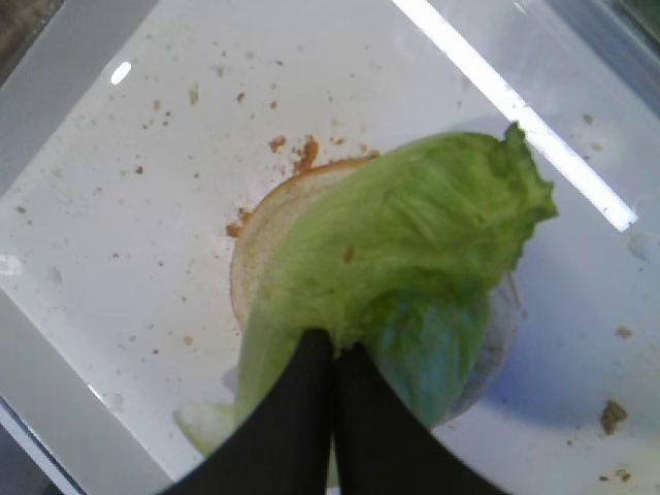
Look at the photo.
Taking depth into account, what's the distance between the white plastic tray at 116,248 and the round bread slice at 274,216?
7.1 cm
